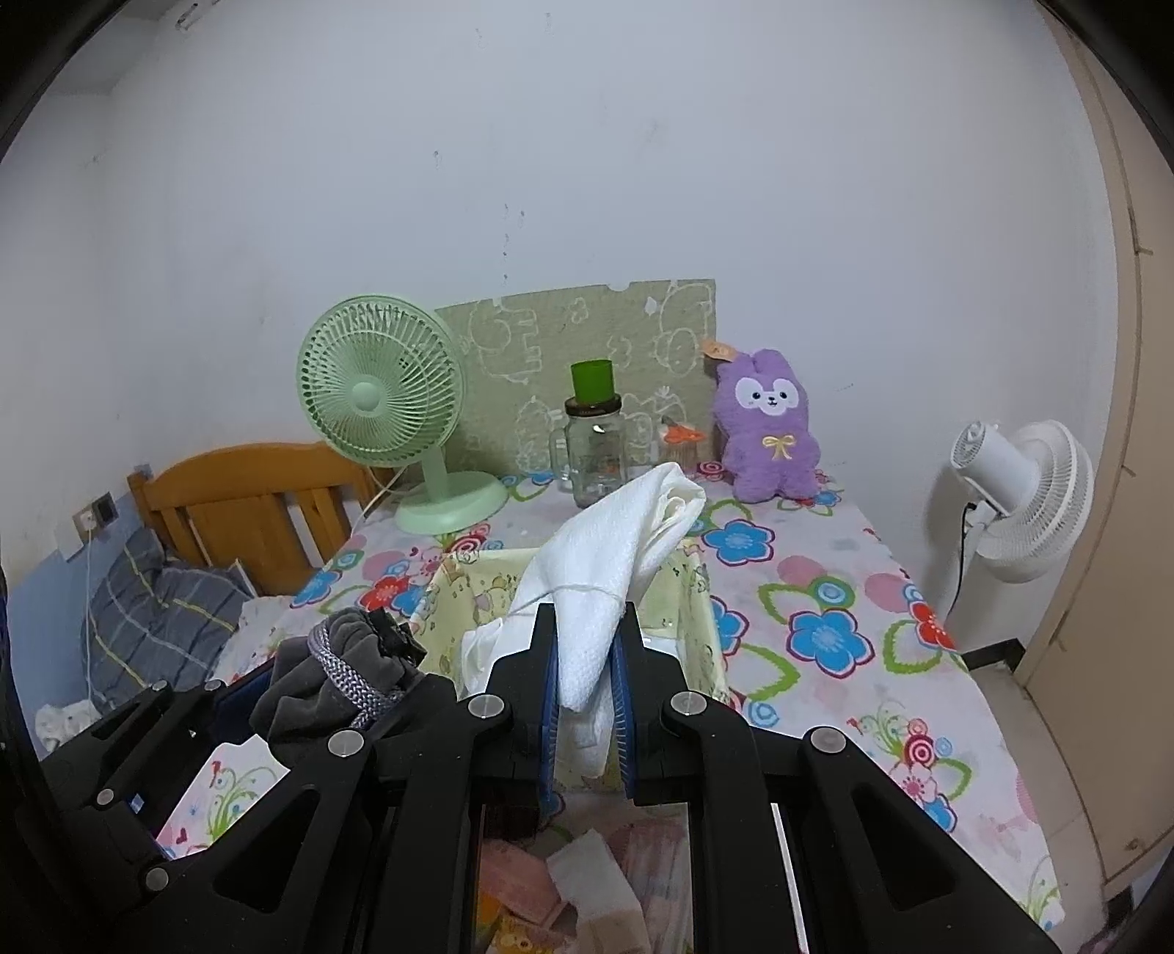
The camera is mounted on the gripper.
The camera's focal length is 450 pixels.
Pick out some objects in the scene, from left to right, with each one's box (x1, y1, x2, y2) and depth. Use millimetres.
1. wooden bed headboard: [128, 443, 378, 595], 804 mm
2. gray cloth pouch: [249, 608, 419, 767], 104 mm
3. green electric fan: [297, 296, 507, 536], 448 mm
4. green patterned board: [438, 280, 716, 474], 651 mm
5. glass jar: [550, 396, 628, 508], 566 mm
6. clear plastic container: [654, 417, 704, 476], 598 mm
7. purple plush toy: [713, 349, 820, 503], 551 mm

